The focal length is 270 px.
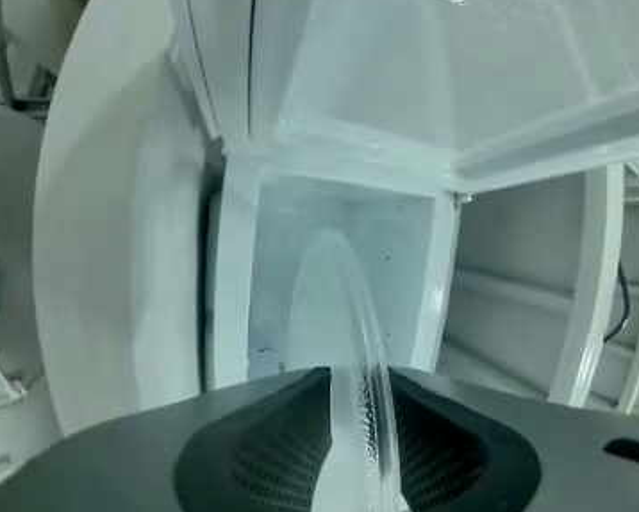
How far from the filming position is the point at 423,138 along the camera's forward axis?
164 millimetres

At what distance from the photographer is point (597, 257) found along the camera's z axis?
19.8cm

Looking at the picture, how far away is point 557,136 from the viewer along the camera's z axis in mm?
109

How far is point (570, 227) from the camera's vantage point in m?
0.24

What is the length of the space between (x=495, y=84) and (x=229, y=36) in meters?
0.12

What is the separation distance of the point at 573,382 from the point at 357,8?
399 mm

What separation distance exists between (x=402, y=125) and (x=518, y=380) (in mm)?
370

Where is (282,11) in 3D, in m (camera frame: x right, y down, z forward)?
(-0.014, -0.081, 0.070)

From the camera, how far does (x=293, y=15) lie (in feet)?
0.23

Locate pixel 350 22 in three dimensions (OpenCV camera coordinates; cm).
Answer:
(1.0, -8.5, 7.8)

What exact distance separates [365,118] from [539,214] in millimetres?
296

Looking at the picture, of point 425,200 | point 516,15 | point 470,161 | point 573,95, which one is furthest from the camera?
point 425,200

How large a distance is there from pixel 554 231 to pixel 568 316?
10.8 centimetres

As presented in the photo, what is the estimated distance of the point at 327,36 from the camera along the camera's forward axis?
0.282 ft

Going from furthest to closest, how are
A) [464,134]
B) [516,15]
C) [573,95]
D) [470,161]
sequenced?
[470,161] > [464,134] > [573,95] > [516,15]

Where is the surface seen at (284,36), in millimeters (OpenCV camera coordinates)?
(-15, -81, 81)

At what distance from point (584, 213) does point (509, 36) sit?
253mm

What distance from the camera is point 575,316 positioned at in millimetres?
211

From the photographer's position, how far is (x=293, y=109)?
5.68 inches

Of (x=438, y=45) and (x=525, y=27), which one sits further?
(x=438, y=45)

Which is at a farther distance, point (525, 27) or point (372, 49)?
point (372, 49)

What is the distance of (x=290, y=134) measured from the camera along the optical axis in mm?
174

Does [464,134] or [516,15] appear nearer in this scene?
[516,15]
